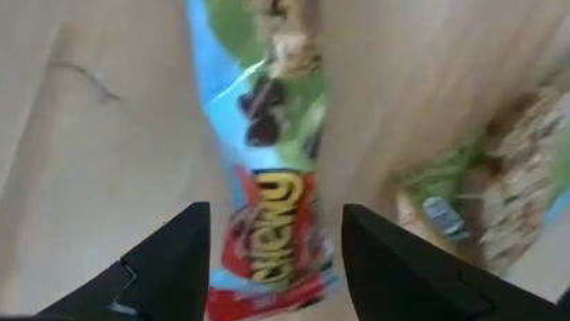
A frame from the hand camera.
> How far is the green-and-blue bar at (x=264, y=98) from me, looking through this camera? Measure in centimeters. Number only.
9.7
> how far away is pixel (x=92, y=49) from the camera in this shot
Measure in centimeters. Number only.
10.9
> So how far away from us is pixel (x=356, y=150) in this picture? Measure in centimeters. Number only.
13.5
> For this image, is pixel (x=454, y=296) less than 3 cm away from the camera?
Nope.
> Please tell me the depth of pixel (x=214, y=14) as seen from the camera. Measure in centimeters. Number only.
9.2
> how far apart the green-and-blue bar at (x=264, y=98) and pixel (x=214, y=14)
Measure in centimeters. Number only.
2.0
